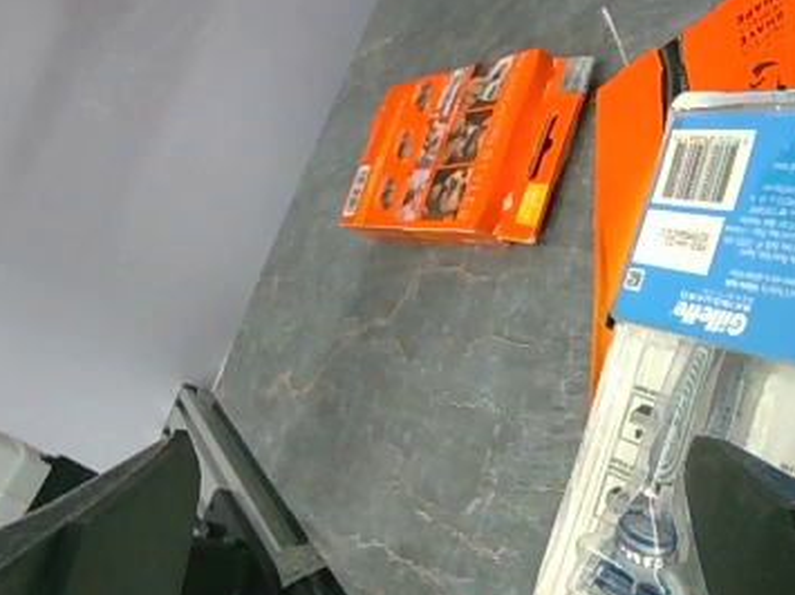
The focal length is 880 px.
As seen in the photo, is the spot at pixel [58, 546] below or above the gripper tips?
below
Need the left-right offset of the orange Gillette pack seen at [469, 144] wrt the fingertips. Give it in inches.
right by 0.5 in
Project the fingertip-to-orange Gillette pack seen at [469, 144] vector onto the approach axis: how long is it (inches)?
11.6 in
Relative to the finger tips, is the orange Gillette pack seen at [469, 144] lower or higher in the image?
higher
